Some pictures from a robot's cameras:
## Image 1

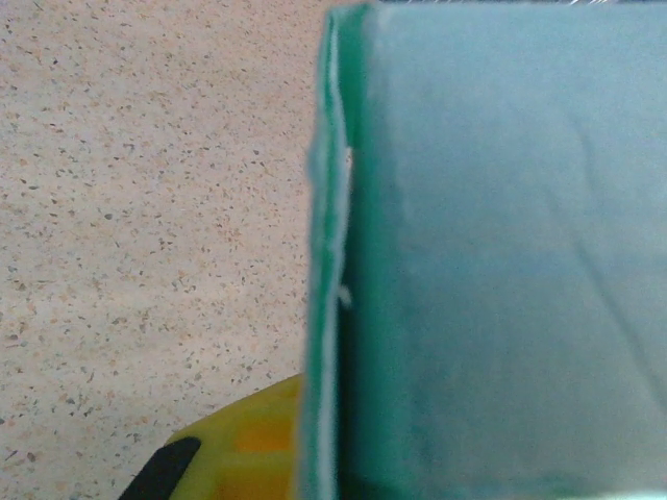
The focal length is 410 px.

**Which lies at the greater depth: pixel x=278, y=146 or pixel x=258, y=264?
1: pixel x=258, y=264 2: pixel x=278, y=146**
2

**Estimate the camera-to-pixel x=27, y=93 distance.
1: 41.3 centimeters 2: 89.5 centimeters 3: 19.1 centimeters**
3

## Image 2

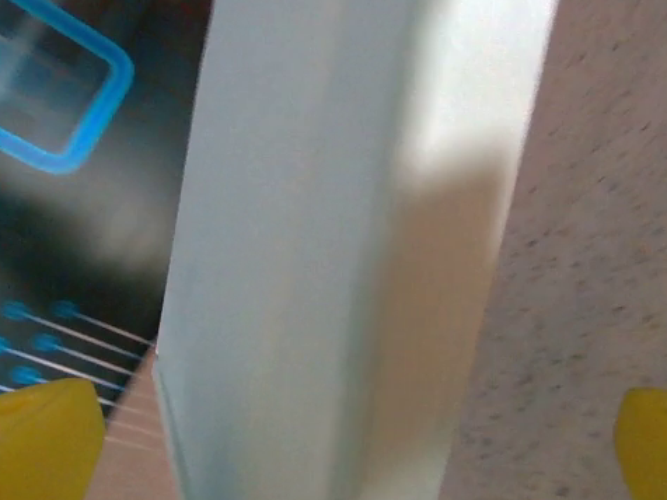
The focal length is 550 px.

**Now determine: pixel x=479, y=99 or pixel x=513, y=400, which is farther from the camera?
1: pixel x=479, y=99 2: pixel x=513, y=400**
2

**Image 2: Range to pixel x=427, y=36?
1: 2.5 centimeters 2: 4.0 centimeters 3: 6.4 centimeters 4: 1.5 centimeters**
3

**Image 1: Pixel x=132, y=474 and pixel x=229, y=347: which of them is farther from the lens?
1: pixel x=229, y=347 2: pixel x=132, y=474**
1

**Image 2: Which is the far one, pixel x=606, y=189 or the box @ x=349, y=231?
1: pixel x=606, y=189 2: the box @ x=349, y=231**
1

